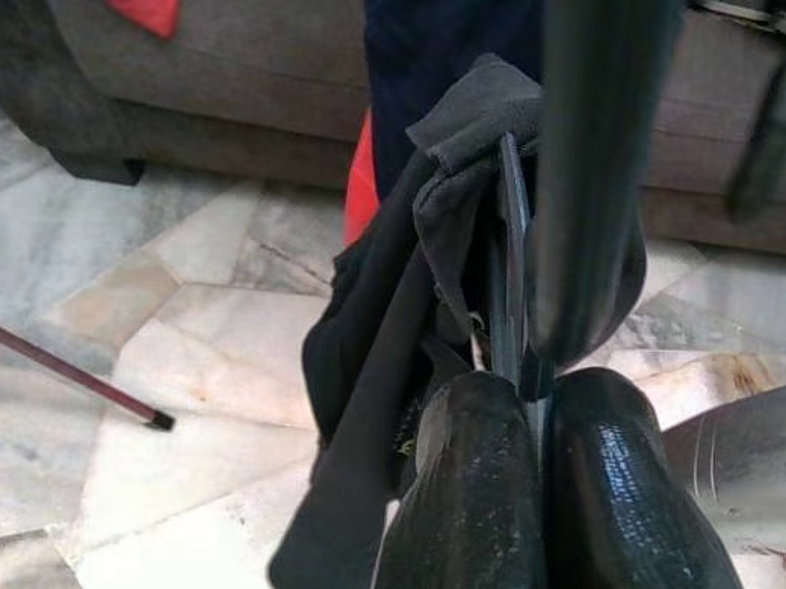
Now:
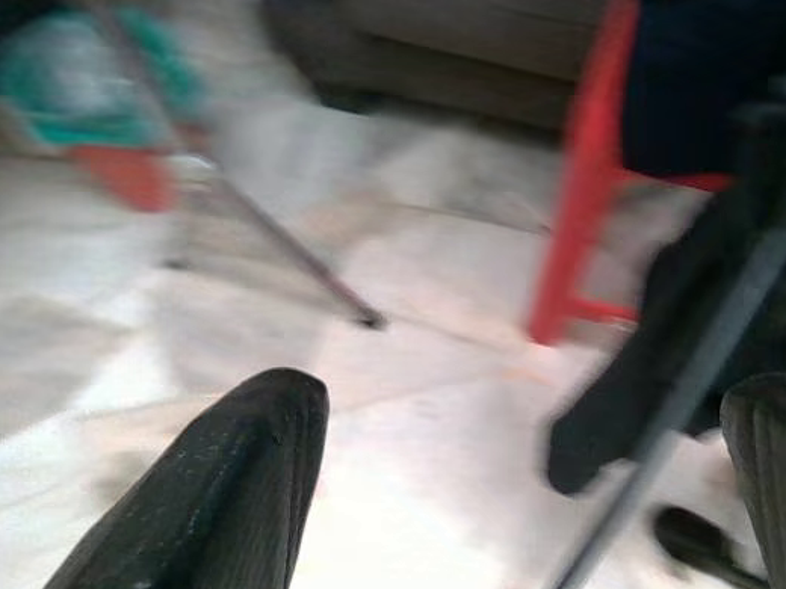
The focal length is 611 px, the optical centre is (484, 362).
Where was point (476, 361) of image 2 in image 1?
[289, 447]
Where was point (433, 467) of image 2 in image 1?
[252, 578]
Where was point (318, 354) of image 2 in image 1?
[99, 469]
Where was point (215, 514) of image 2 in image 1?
on the gripper
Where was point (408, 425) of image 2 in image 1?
[217, 534]
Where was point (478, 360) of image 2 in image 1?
[291, 446]
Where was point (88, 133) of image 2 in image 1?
out of view
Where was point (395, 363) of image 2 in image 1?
[193, 465]
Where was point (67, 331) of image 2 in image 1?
out of view
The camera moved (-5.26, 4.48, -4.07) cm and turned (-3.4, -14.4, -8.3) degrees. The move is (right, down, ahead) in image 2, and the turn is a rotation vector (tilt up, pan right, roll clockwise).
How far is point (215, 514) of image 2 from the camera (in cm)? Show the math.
Match in image 1: it moves with the camera, so can't triangulate
Depth: about 6.1 cm
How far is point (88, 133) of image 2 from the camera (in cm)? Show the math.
Match in image 1: out of view, so can't triangulate
Depth: about 90.8 cm
